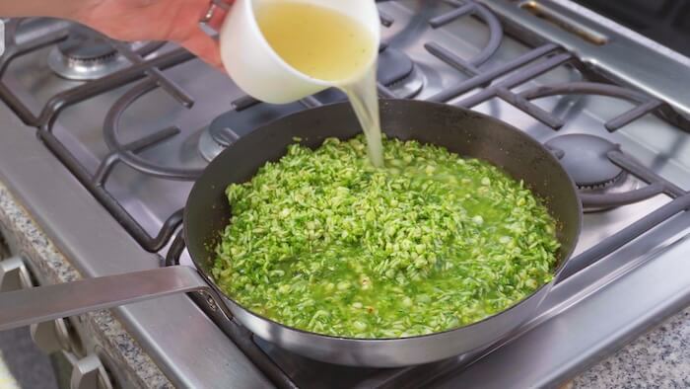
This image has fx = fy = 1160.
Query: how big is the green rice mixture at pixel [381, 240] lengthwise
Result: Approx. 0.24 m
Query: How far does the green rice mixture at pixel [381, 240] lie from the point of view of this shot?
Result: Approx. 0.82 m
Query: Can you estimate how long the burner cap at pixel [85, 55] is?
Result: Approx. 0.07 m
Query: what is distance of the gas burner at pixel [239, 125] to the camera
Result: Approx. 0.96 m
